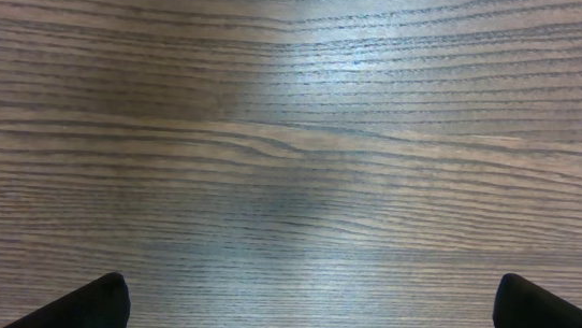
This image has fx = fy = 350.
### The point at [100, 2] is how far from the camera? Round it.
17 cm

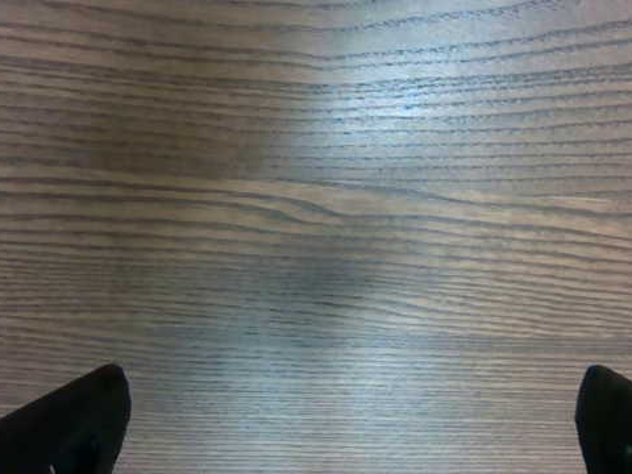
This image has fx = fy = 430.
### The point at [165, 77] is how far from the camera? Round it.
17 cm

